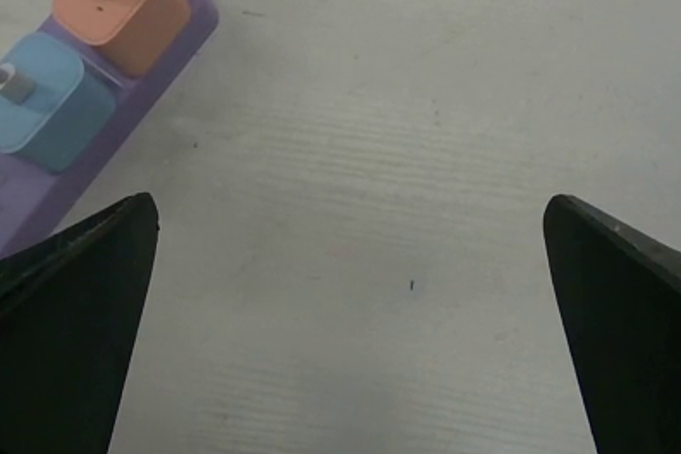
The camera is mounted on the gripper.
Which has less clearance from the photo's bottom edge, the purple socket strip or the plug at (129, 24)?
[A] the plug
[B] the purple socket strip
B

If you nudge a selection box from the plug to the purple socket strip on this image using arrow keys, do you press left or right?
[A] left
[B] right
A

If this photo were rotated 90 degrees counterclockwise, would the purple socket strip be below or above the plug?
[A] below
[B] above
A

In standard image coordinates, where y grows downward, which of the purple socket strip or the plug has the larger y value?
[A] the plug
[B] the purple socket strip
B

